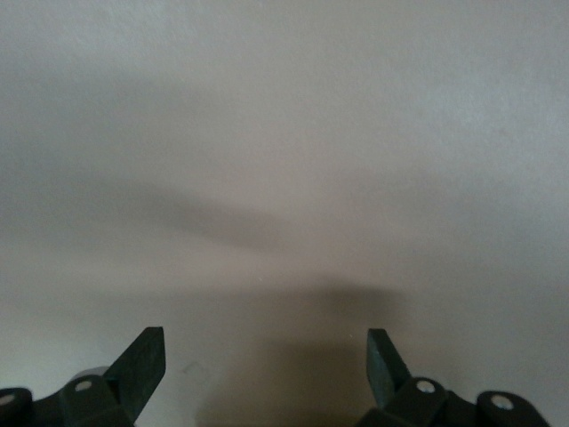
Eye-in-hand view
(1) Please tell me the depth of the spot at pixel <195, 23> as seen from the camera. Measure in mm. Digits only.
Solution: 236
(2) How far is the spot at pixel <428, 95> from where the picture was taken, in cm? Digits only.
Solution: 24.2
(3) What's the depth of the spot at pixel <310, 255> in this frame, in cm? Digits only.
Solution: 28.6
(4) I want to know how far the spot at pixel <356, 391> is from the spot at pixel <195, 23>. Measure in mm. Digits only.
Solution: 340
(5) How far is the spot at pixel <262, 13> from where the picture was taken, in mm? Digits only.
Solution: 232
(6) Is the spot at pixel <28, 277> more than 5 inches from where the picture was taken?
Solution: yep
